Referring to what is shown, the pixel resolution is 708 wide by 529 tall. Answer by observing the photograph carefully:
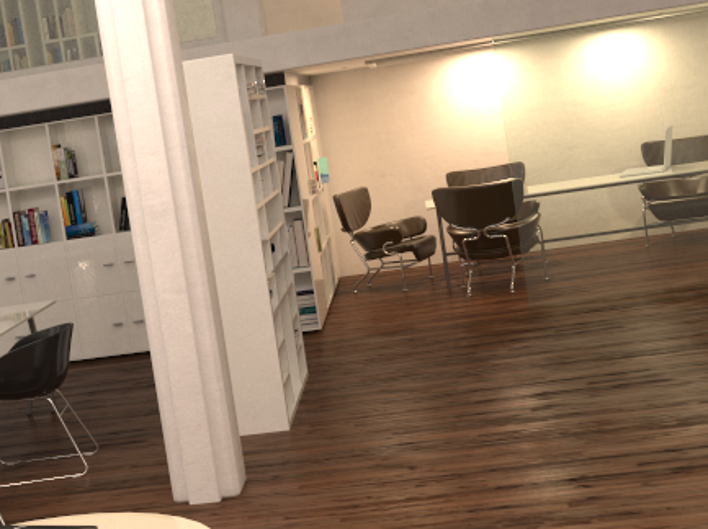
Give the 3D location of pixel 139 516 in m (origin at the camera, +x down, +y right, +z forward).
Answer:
(1.13, -0.95, 6.41)

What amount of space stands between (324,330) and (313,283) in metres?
0.53

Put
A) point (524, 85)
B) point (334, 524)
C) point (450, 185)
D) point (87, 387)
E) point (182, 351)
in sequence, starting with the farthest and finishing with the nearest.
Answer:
point (450, 185) > point (524, 85) > point (87, 387) > point (182, 351) > point (334, 524)

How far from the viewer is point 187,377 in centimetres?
860

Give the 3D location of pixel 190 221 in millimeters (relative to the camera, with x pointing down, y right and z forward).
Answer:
(-257, -968, 8559)

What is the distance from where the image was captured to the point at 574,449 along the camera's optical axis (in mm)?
8885

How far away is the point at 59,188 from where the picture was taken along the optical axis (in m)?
14.6

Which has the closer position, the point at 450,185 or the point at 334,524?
the point at 334,524

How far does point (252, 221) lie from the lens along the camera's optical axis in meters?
10.2

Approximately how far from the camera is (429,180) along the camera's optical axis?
18790 millimetres

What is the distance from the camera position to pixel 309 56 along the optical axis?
13836mm

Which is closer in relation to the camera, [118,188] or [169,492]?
[169,492]

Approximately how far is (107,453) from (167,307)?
7.38 ft

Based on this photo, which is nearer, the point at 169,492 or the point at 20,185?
the point at 169,492

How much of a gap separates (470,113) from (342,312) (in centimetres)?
411

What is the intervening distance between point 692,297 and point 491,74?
18.9ft

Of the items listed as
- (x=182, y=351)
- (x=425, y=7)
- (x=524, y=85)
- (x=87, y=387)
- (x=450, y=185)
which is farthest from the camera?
(x=450, y=185)

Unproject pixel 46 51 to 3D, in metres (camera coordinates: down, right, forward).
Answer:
(-2.25, -3.22, 14.98)

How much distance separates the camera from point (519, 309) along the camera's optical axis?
47.2 ft

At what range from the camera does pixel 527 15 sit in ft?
45.1

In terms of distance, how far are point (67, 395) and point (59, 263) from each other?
82.1 inches

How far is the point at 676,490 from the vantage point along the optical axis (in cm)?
782

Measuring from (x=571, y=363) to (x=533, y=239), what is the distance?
3097mm
